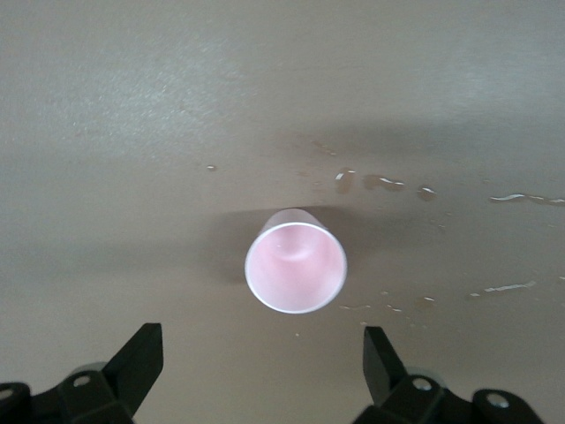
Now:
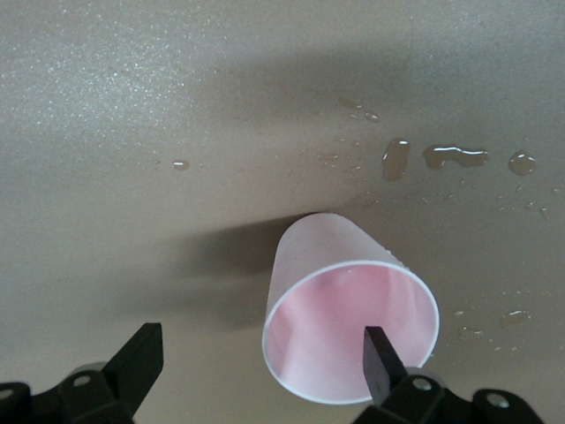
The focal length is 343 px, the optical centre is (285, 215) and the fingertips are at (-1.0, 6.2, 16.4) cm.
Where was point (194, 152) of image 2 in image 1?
[221, 161]
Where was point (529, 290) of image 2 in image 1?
[433, 282]
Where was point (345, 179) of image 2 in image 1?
[312, 189]
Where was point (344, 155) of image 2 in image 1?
[313, 174]
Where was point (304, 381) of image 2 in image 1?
[264, 293]
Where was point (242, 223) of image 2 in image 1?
[243, 210]
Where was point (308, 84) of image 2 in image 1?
[295, 129]
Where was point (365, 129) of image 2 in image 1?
[327, 160]
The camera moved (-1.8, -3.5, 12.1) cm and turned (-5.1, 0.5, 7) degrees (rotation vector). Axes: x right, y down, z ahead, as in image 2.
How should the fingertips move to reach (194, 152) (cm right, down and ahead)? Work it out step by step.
Same point in image 1: (221, 161)
Lens distortion: small
Corrected for the turn = (221, 161) rotated by (5.1, -0.5, -7) degrees = (209, 138)
Shift in x = 209 - 194 = 15 px
Pixels from centre = 209 - 285 = -76 px
Depth = (focal length × move right - pixels from centre × move ahead) / shift = (343 × (-1.8) - (-76) × 12.1) / 15 = (-617.4 - (-919.6)) / 15 = 302.2 / 15 = 20.1 cm
Right of the camera = (x - centre x) × depth / focal length = (194 - 285) × 20.1 / 343 = -5.3 cm
Down from the camera = (y - centre y) × depth / focal length = (152 - 215) × 20.1 / 343 = -3.7 cm
Offset = (right, down, depth) - fingertips = (-5.3, -3.7, 20.1) - (-1.0, 6.2, 16.4) = (-4.3, -9.9, 3.7) cm
Between the fingers? no
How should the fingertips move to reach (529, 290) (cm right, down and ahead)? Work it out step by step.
Same point in image 1: (433, 282)
Lens distortion: small
Corrected for the turn = (433, 282) rotated by (5.1, -0.5, -7) degrees = (433, 233)
Shift in x = 433 - 529 = -96 px
Pixels from centre = 433 - 285 = 148 px
Depth = (focal length × move right - pixels from centre × move ahead) / shift = (343 × (-1.8) - 148 × 12.1) / (-96) = (-617.4 - 1790.8) / (-96) = -2408.2 / (-96) = 25.1 cm
Right of the camera ≈ 18.1 cm
Down from the camera ≈ 5.5 cm
Offset = (right, down, depth) - fingertips = (18.1, 5.5, 25.1) - (-1.0, 6.2, 16.4) = (19.1, -0.7, 8.7) cm
Between the fingers? no
